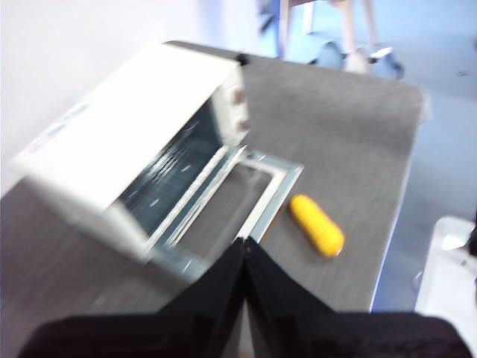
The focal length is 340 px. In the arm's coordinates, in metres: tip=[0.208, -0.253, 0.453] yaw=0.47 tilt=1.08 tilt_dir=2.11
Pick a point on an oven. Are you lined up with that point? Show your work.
Oven: at (142, 142)
Where the gripper would land if lowered vertically: below the picture
Gap right in the picture: about -0.186 m
Gap up in the picture: about 0.323 m
Picture right, in the arm's axes = (cos(yaw), sin(yaw)) = (cos(0.47), sin(0.47)) = (0.892, 0.453)
Picture up, in the arm's axes = (-sin(yaw), cos(yaw)) = (-0.453, 0.892)
Move = gap right * picture right + gap up * picture up = -0.186 * (0.892, 0.453) + 0.323 * (-0.453, 0.892) = (-0.312, 0.204) m
Target = tip + move = (0.208, -0.253) + (-0.312, 0.204) = (-0.104, -0.049) m
Length of the move = sqrt((-0.312)^2 + 0.204^2) = 0.373 m
Lined up (within 0.02 m)? 0.373 >= 0.02, so no
